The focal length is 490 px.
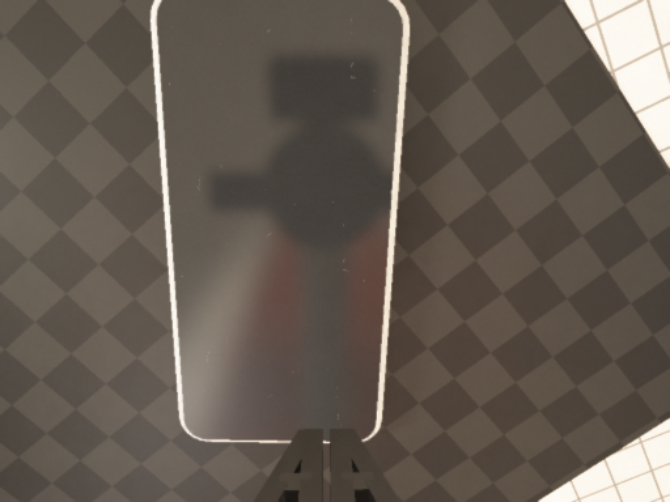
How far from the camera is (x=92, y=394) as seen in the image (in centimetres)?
17.1

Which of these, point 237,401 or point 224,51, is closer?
point 224,51

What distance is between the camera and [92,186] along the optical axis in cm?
14.9

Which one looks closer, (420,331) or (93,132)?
(93,132)

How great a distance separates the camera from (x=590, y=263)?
160 mm

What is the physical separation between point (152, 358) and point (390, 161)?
10.3cm

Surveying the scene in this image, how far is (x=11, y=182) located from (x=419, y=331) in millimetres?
136

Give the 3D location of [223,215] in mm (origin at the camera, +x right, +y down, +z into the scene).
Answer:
(-33, -11, 144)

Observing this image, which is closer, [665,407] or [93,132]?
[93,132]

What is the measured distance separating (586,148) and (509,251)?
0.038 meters

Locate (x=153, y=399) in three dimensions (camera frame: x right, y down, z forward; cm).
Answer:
(-6.3, 5.2, 17.2)

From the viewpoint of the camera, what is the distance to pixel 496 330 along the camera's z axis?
16.6 centimetres

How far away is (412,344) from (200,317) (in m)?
0.071

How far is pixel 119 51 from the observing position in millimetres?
138

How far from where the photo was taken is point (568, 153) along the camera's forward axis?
14.9cm

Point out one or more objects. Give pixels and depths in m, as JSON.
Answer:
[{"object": "phone", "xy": [280, 208], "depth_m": 0.144}]

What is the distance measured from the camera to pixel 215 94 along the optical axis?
0.440ft

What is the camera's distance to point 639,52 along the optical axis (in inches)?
5.56
